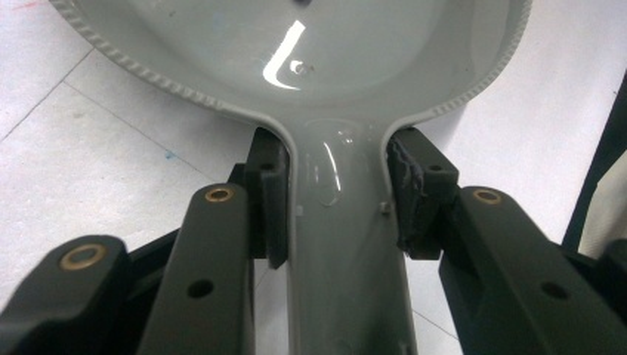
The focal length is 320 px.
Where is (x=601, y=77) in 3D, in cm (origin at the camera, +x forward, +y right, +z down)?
(16.5, 14.9, -5.2)

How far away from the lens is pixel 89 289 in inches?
1.89

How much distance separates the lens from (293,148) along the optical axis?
88 millimetres

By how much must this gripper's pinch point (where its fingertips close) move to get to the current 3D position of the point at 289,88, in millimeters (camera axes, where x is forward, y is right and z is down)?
(7, -13, -27)

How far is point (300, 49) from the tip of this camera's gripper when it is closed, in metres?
0.045

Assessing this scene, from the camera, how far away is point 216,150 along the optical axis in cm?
11.5

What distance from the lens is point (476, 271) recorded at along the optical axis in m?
0.063

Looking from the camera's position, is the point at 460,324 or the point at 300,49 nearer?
the point at 460,324

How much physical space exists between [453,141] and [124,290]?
12.9 centimetres

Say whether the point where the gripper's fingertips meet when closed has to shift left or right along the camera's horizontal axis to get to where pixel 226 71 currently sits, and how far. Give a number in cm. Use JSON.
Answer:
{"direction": "left", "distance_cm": 3.4}

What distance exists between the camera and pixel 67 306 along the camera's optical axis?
45mm

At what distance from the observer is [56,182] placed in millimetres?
102

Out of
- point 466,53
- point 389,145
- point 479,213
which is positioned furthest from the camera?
point 466,53

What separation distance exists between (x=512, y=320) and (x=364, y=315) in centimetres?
3.5

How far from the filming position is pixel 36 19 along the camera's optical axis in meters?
0.109

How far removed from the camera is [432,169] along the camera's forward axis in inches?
2.97

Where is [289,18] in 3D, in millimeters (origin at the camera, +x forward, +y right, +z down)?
(119, -9, -59)

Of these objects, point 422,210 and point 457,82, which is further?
point 457,82

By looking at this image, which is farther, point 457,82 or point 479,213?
point 457,82

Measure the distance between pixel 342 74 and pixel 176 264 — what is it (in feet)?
0.300

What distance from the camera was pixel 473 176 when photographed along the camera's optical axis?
5.40 inches

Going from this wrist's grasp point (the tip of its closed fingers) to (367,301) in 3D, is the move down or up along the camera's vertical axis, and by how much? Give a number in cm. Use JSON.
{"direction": "down", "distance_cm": 3.5}

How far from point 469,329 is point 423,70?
9.0 centimetres

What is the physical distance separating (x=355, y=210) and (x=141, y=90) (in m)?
0.086

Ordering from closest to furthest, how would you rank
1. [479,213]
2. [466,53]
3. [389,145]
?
1. [479,213]
2. [389,145]
3. [466,53]

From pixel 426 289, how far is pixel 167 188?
0.103 metres

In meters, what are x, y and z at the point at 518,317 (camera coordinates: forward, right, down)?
(0.049, 0.031, 0.021)
